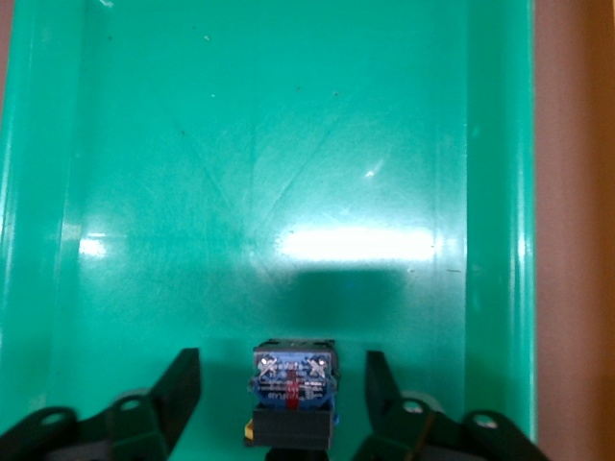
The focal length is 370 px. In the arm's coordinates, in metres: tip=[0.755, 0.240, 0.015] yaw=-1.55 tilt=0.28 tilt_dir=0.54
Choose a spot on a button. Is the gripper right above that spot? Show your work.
Button: pixel (290, 392)
Going straight down, the gripper lands at: (285, 367)
Error right in the picture ≈ 0.004 m
Error up in the picture ≈ -0.007 m
Picture right, in the arm's axes = (cos(yaw), sin(yaw)) = (cos(-1.55), sin(-1.55)) = (0.021, -1.000)
Picture up, in the arm's axes = (-sin(yaw), cos(yaw)) = (1.000, 0.021)
Move = error right × picture right + error up × picture up = 0.004 × (0.021, -1.000) + (-0.007) × (1.000, 0.021) = (-0.007, -0.004) m
New position = tip + move = (0.755, 0.240) + (-0.007, -0.004) = (0.748, 0.236) m
Length of the move = √((-0.007)² + (-0.004)²) = 0.008 m
Lined up (within 0.02 m)? 0.008 < 0.02, so yes
